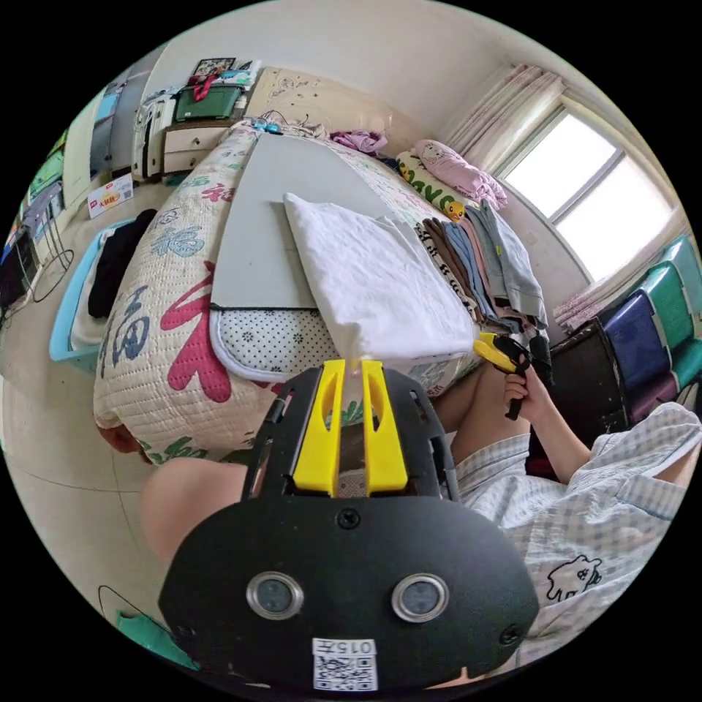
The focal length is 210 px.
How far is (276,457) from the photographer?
0.067 meters

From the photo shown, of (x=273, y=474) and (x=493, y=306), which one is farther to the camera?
(x=493, y=306)

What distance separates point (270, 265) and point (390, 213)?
53.2cm

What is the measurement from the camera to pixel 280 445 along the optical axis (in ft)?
0.233

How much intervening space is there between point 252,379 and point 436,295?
36.4 cm

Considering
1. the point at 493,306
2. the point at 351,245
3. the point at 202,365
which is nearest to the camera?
the point at 202,365

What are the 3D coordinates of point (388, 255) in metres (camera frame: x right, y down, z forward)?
(0.069, -0.199, 0.366)

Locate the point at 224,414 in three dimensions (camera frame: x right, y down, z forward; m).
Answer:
(-0.142, 0.062, 0.196)

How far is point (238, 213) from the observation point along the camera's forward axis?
0.902 ft

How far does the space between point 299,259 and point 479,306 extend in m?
0.483

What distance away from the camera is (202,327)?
0.179 metres

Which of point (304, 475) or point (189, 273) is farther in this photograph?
point (189, 273)

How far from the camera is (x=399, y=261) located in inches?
14.78

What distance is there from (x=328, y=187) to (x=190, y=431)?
2.230 feet

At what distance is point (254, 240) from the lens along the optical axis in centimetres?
26.0

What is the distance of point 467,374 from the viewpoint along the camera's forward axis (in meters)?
0.553

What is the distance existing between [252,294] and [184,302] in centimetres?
8.1

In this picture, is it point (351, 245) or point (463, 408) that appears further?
point (463, 408)

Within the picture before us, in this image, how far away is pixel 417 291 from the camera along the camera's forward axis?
13.79 inches

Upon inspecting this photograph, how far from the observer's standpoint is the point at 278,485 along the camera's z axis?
0.188ft

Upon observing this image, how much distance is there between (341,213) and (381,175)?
109.3cm

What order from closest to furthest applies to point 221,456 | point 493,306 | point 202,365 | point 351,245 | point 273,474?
point 273,474
point 202,365
point 221,456
point 351,245
point 493,306

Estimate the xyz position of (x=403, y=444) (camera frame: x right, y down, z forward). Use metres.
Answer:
(0.019, 0.033, 0.073)
